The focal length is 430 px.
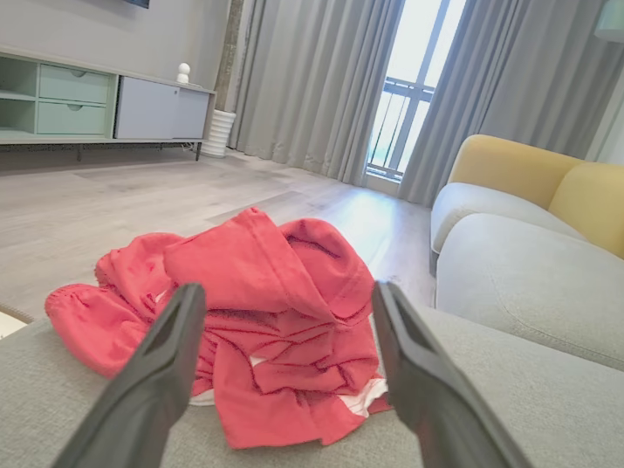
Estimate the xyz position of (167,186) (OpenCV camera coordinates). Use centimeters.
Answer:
(-74.9, -24.6, 218.1)

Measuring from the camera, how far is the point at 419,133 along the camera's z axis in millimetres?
3694

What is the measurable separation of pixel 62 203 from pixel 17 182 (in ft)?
0.863

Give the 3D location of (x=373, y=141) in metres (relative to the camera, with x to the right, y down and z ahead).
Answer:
(0.544, -0.832, 3.936)

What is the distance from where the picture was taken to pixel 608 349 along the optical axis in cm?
64.5

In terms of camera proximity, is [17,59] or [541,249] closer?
[541,249]

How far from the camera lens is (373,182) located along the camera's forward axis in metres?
3.918

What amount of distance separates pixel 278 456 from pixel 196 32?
344.6cm

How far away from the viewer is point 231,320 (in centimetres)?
26.6

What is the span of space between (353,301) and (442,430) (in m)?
0.183

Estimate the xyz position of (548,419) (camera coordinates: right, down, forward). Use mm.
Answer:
(183, 144, 328)

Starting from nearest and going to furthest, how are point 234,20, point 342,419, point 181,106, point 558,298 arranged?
1. point 342,419
2. point 558,298
3. point 181,106
4. point 234,20

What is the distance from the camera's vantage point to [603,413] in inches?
14.06

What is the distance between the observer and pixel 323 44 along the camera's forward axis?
12.400 ft

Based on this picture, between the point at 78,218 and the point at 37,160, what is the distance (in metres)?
0.842

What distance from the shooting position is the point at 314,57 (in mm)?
3813

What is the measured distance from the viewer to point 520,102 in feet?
11.344

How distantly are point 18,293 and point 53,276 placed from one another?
11.6 cm

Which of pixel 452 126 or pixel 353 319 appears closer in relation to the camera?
pixel 353 319

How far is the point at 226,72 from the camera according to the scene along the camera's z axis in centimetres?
331.3

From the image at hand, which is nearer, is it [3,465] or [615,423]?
[3,465]

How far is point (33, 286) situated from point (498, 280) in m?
1.045

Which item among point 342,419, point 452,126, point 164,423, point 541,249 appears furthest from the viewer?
point 452,126
